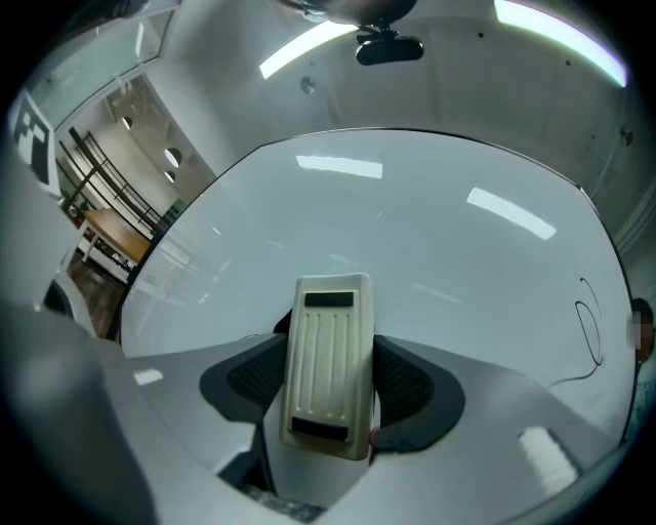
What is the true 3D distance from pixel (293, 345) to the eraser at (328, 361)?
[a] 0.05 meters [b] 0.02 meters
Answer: [b] 0.02 meters
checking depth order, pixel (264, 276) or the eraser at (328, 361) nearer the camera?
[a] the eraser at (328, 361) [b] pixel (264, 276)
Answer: [a] the eraser at (328, 361)
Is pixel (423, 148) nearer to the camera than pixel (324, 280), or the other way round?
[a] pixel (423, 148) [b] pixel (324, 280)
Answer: [b] pixel (324, 280)
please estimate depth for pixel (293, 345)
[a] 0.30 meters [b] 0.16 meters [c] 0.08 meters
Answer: [c] 0.08 meters
